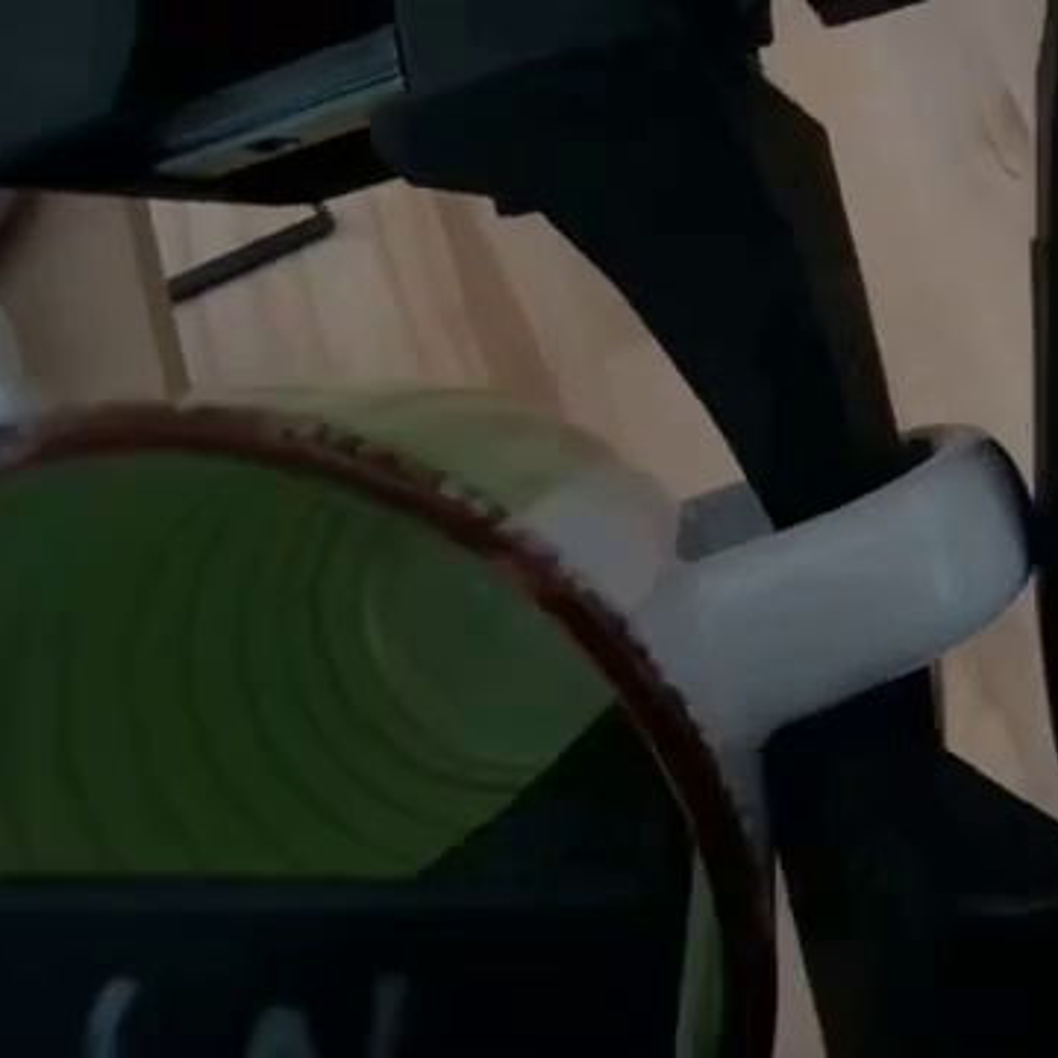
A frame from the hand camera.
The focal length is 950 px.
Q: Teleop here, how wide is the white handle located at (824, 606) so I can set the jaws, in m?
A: 0.016 metres
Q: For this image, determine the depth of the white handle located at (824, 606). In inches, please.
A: 3.4 inches
